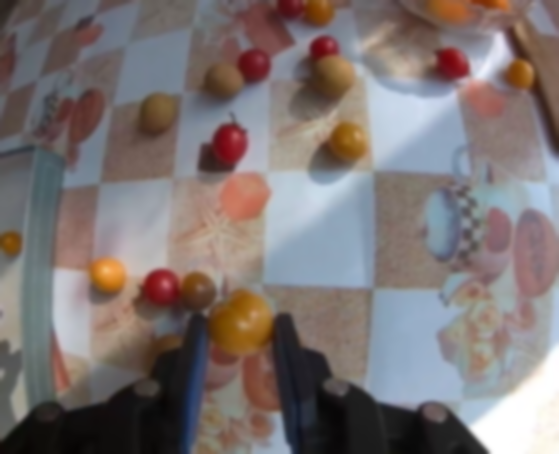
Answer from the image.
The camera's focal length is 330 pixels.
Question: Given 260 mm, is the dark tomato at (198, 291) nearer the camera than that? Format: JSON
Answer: {"answer": true}

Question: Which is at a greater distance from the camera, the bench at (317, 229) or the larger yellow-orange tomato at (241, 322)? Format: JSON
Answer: {"answer": "bench"}

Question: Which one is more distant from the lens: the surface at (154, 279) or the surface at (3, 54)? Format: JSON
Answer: {"answer": "surface at (3, 54)"}

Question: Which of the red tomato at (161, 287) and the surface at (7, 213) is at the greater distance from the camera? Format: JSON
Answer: {"answer": "surface at (7, 213)"}

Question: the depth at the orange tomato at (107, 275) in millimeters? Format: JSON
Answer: {"answer_mm": 187}

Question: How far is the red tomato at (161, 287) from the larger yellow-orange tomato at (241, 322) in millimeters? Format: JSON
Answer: {"answer_mm": 89}

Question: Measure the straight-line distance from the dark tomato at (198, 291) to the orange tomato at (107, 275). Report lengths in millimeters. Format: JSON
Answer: {"answer_mm": 64}

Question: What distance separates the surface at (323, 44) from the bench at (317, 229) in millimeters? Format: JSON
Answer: {"answer_mm": 117}

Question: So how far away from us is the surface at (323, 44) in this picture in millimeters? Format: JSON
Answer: {"answer_mm": 187}

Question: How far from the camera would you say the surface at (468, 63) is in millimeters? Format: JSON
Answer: {"answer_mm": 170}

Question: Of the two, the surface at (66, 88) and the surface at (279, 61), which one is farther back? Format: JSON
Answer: {"answer": "surface at (66, 88)"}

